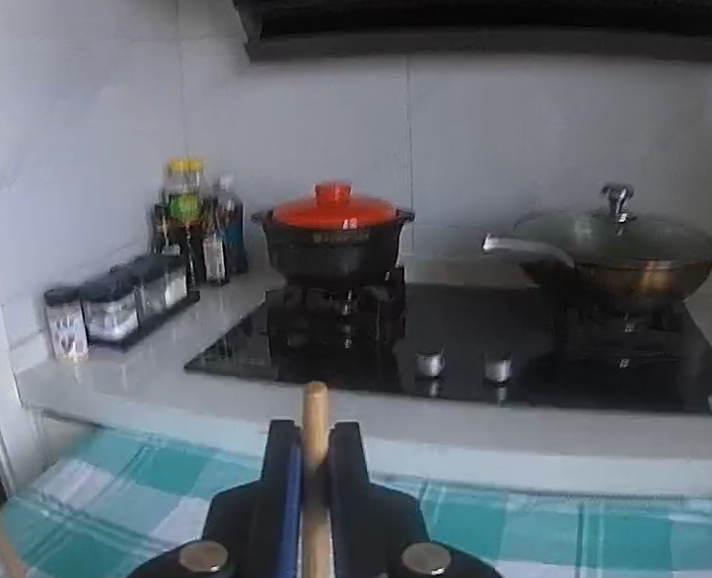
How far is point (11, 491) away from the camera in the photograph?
31.44 inches

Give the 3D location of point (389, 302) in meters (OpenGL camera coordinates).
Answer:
(0.052, -0.021, -0.961)

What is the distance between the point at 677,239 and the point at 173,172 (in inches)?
36.41

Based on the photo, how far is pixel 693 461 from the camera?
56.4cm

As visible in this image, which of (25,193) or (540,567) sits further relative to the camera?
(25,193)

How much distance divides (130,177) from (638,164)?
3.113 ft

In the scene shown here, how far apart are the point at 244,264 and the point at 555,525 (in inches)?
34.04

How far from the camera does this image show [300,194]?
1.22m

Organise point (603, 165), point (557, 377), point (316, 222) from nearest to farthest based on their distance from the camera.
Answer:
point (557, 377) < point (316, 222) < point (603, 165)

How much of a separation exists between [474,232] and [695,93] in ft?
1.69

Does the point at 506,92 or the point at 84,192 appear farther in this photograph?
the point at 506,92

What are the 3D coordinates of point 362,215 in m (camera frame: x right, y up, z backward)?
(0.010, 0.107, -0.883)

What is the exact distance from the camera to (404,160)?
3.761 ft

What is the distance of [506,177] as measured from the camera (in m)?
1.10

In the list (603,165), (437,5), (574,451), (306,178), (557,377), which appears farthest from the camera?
(306,178)

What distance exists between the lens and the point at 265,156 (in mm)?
1215

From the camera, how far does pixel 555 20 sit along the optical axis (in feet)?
2.98

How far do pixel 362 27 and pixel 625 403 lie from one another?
751 millimetres

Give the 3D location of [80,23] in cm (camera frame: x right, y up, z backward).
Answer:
(-45.7, 44.8, -87.3)

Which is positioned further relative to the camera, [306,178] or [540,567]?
[306,178]

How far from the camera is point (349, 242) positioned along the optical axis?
873 mm

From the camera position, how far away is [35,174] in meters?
0.82

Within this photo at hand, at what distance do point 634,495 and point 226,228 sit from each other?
2.939ft
